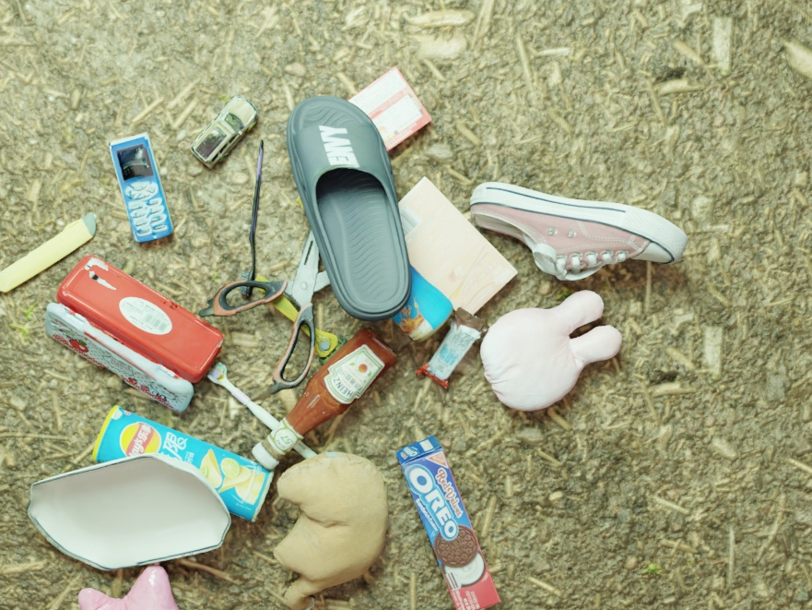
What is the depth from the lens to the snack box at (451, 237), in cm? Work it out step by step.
Edge pixels: (400, 200), (493, 297)
Real span across the line of sight ≈ 15.8 cm
Span in pixels = √((493 − 400)² + (297 − 200)²) = 134 px
Focal length ≈ 850 px
Distance from the camera = focal length × real span ÷ span in pixels = 850 × 15.8 ÷ 134 = 100.2 cm
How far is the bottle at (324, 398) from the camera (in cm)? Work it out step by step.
Edge pixels: (381, 341), (259, 463)
Real span across the line of sight ≈ 20.5 cm
Span in pixels = √((381 − 259)² + (463 − 341)²) = 173 px
Distance from the camera = focal length × real span ÷ span in pixels = 850 × 20.5 ÷ 173 = 100.7 cm
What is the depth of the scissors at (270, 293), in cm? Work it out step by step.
Edge pixels: (219, 316), (312, 232)
Real span across the line of sight ≈ 14.7 cm
Span in pixels = √((312 − 219)² + (316 − 232)²) = 125 px
Distance from the camera = focal length × real span ÷ span in pixels = 850 × 14.7 ÷ 125 = 100.0 cm
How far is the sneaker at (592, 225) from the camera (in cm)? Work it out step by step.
Edge pixels: (470, 209), (685, 247)
Real span across the line of sight ≈ 24.7 cm
Span in pixels = √((685 − 470)² + (247 − 209)²) = 218 px
Distance from the camera = focal length × real span ÷ span in pixels = 850 × 24.7 ÷ 218 = 96.3 cm
